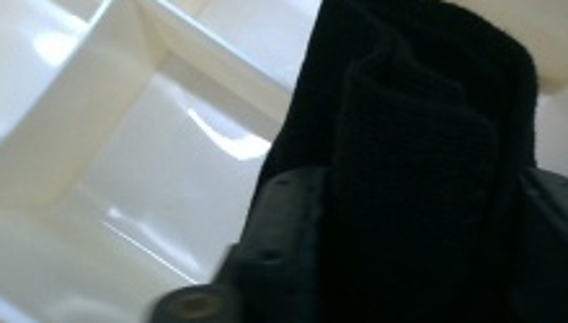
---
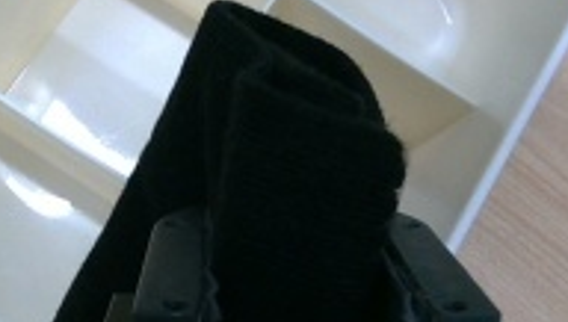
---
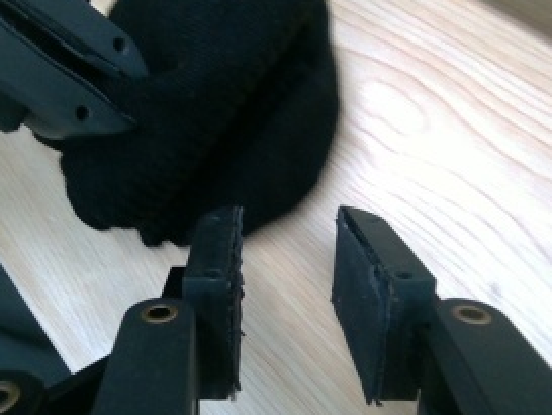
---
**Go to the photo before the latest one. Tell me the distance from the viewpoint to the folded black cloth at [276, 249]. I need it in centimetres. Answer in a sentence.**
The folded black cloth at [276, 249] sits about 7.9 cm away.

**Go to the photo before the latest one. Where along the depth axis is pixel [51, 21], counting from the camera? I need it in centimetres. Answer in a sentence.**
It's roughly 19.3 cm from the lens.

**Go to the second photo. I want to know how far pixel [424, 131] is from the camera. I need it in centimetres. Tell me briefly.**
Approximately 18.8 cm.

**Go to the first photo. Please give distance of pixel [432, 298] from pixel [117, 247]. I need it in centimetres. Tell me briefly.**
Straight line: 11.9 cm.

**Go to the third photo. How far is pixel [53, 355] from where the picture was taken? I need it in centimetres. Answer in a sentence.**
It's roughly 19.3 cm from the lens.

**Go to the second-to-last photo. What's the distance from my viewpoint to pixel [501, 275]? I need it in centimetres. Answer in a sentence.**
The camera is 21.0 cm from pixel [501, 275].

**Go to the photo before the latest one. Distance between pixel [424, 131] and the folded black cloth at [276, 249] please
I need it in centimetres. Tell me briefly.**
About 11.8 cm.

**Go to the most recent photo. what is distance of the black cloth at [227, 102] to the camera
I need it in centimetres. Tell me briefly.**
Somewhere near 11.2 cm.

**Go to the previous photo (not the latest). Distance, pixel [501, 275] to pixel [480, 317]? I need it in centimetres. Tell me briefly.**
roughly 14.8 cm

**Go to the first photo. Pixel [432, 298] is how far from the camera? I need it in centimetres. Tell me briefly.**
8.1 cm.

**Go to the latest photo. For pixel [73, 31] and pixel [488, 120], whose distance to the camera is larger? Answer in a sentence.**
Pixel [488, 120] is farther.

